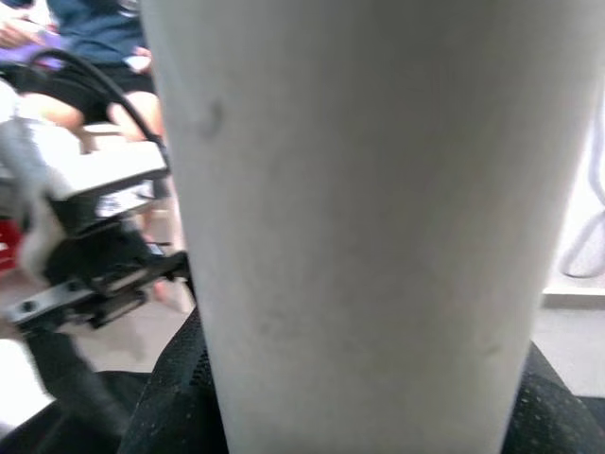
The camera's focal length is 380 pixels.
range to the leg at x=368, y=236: 0.05 meters
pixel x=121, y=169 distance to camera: 0.17 meters
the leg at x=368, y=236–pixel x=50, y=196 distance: 0.16 meters
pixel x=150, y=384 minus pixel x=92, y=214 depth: -0.10 meters
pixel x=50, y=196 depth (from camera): 0.16 meters
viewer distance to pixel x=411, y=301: 0.05 meters
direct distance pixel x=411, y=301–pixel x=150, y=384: 0.05 meters
